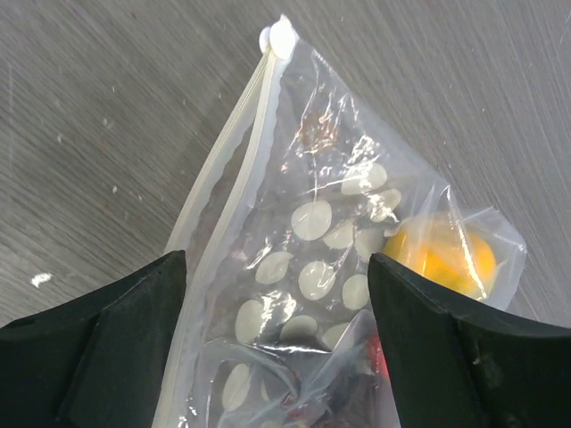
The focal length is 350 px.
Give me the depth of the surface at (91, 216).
18.1cm
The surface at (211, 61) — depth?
19.7cm
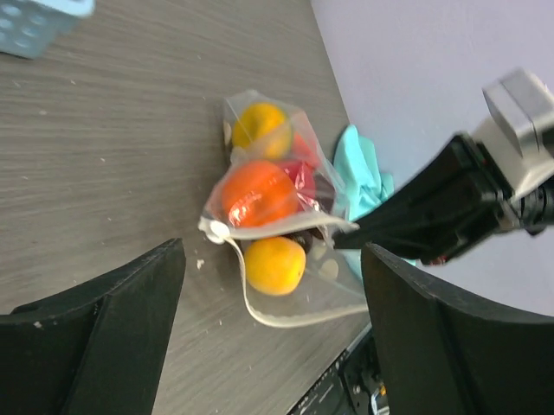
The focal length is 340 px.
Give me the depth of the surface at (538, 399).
5.4cm
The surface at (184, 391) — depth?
29.1cm
